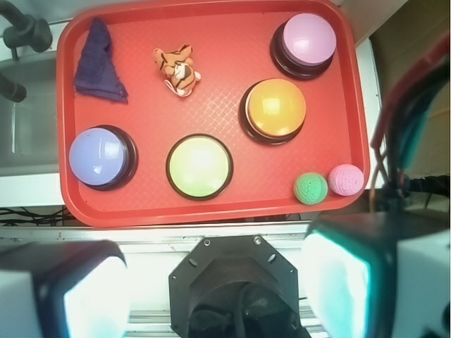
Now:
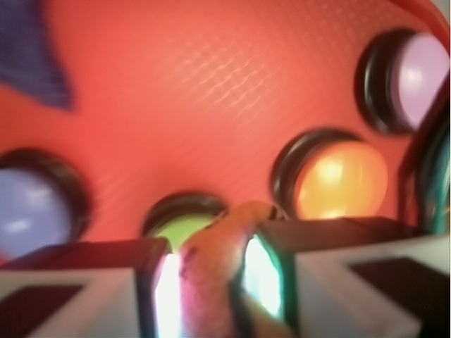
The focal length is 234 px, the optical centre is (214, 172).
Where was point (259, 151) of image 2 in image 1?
[238, 108]
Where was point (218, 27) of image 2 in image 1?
[202, 54]
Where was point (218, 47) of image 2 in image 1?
[204, 62]
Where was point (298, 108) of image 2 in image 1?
[253, 81]
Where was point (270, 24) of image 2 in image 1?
[226, 46]
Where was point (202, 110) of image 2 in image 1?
[202, 92]
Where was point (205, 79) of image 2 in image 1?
[200, 77]
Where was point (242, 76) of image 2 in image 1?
[218, 72]
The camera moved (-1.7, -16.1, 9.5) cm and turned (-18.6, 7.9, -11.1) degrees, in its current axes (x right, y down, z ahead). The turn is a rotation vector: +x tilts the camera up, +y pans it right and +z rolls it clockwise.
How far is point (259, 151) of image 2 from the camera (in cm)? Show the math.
Same point in image 1: (238, 108)
Lens distortion: small
Without the rotation = (238, 108) rotated by (18.6, -7.9, 11.1) degrees = (229, 20)
Shift in y = 20 - 151 = -131 px
Pixels from centre = 20 - 172 = -152 px
Depth = (focal length * move down - pixels from centre * move ahead) / shift = (234 * (-16.1) - (-152) * 9.5) / (-131) = (-3767.4 - (-1444)) / (-131) = -2323.4 / (-131) = 17.7 cm
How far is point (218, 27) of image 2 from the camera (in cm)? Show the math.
Same point in image 1: (202, 54)
Lens distortion: small
Without the rotation = (202, 54) rotated by (18.6, -7.9, 11.1) degrees = (200, -71)
Shift in y = -71 - 27 = -98 px
Pixels from centre = -71 - 172 = -243 px
Depth = (focal length * move down - pixels from centre * move ahead) / shift = (234 * (-16.1) - (-243) * 9.5) / (-98) = (-3767.4 - (-2308.5)) / (-98) = -1458.9 / (-98) = 14.9 cm
